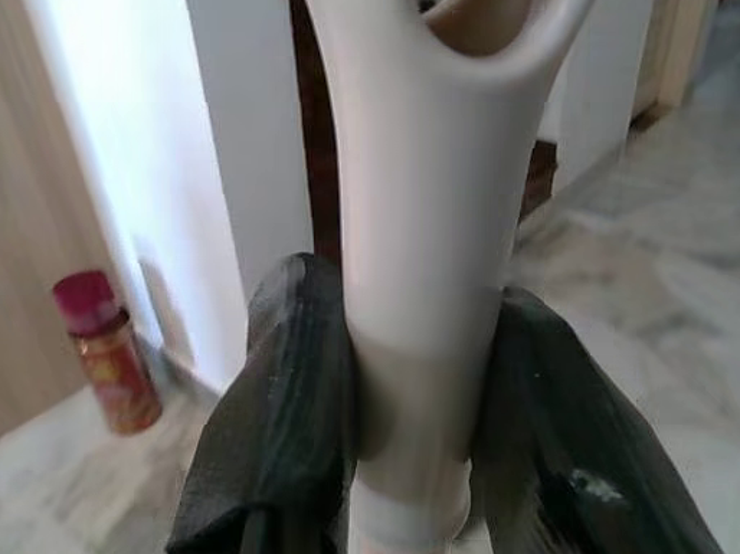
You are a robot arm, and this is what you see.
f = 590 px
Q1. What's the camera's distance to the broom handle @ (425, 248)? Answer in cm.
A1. 6.5 cm.

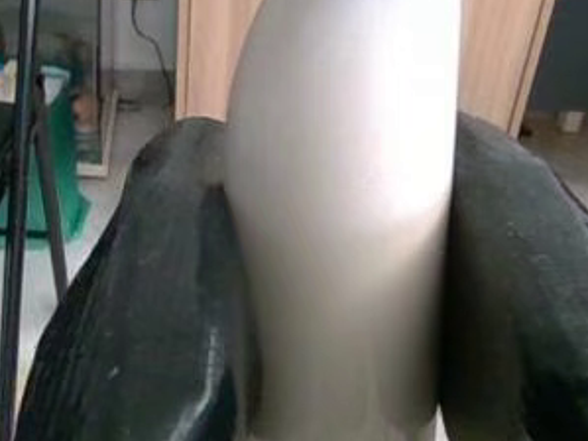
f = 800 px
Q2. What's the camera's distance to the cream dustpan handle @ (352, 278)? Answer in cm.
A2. 7.0 cm.

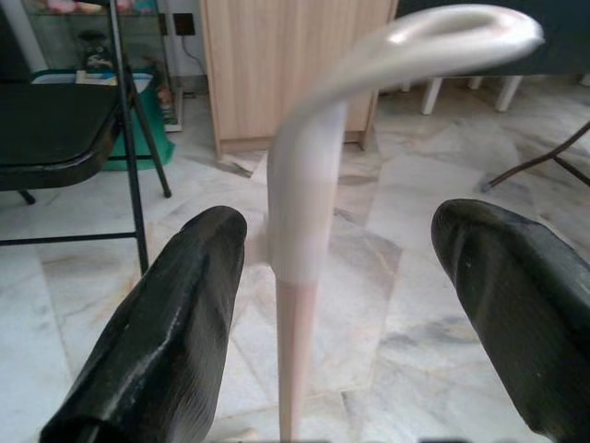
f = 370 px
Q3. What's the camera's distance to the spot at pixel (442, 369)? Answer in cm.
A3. 79.1 cm.

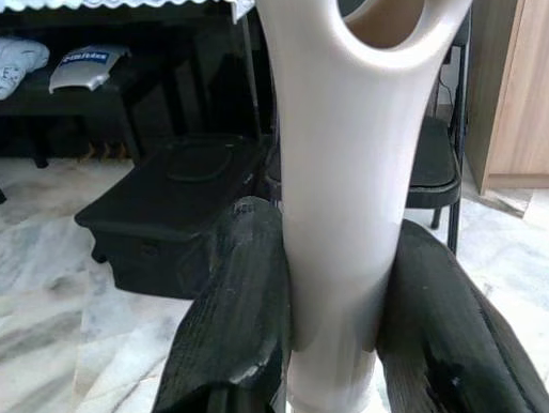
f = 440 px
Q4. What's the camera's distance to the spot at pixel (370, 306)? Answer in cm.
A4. 7.9 cm.

